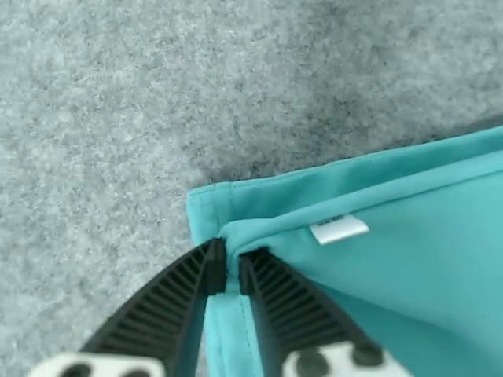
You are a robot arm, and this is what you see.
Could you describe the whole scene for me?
Two dark, ridged gripper fingers reach in from the bottom of the view and meet at a bunched-up fold of teal cloth. The cloth has stitched edges and a little white tag, and it lies on a speckled grey surface.
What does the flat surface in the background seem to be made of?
It seems to be made of a soft, felt-like grey material.
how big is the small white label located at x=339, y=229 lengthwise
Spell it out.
eighteen millimetres
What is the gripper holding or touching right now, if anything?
A fold of teal fabric.
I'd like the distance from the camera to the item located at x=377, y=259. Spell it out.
one hundred twenty-seven millimetres
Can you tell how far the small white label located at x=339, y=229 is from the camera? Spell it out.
one hundred twenty millimetres
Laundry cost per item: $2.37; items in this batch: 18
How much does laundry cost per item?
Laundry costs $2.37 per item.
